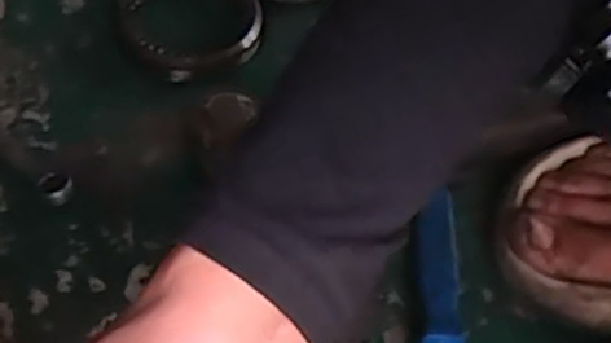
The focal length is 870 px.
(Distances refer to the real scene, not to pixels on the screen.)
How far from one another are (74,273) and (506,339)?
0.219 m

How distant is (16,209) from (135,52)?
13.2 centimetres

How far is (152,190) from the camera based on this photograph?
47.2 centimetres

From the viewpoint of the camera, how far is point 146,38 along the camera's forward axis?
1.730 feet

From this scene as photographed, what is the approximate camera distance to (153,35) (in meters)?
0.531

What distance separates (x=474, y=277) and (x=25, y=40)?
0.306 meters

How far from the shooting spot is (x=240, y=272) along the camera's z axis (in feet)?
0.712

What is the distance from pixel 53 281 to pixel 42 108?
0.122m

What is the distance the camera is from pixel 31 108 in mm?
499

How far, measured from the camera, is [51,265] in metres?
0.434

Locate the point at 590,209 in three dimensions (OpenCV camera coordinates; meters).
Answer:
(0.139, 0.019, 0.454)

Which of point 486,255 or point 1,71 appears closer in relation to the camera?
point 486,255

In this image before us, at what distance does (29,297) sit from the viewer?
42.1 cm

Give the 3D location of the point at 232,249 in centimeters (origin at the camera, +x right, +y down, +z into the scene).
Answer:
(-1.9, 2.0, 21.8)

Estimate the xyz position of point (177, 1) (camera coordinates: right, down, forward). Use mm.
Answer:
(-83, -110, 564)

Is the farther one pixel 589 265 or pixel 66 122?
pixel 66 122

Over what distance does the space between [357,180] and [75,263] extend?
0.243 metres

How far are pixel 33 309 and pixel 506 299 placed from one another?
241 mm

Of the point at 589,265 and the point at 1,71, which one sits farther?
the point at 1,71

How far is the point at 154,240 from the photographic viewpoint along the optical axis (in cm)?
45.2

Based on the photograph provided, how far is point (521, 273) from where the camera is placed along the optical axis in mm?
445
